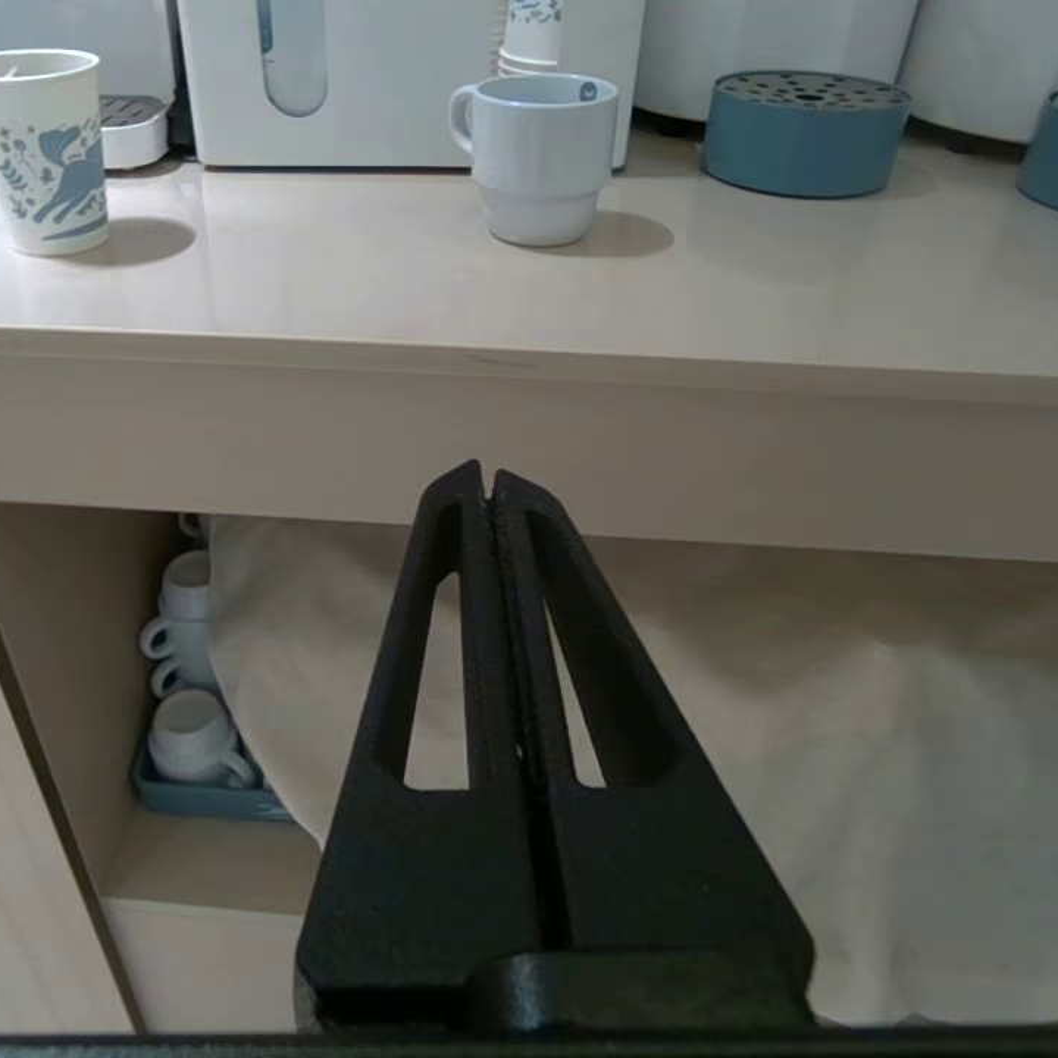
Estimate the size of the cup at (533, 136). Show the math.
True size: about 9.6 cm
Opposite edges: (533, 74), (533, 246)
Apparent size = 246 - 74 = 172 px
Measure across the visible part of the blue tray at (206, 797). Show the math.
True size: about 12.9 cm
Opposite edges: (131, 772), (274, 820)
Apparent size = sqrt((274 - 131)^2 + (820 - 772)^2) = 151 px
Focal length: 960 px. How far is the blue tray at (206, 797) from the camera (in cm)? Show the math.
Distance from the camera = focal length * true size / apparent size = 960 * 12.9 / 151 = 82.0 cm
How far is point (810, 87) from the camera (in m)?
0.625
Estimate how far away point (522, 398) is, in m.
0.440
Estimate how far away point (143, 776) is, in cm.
81.3
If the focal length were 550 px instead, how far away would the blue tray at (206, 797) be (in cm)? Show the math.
Distance from the camera = focal length * true size / apparent size = 550 * 12.9 / 151 = 47.0 cm
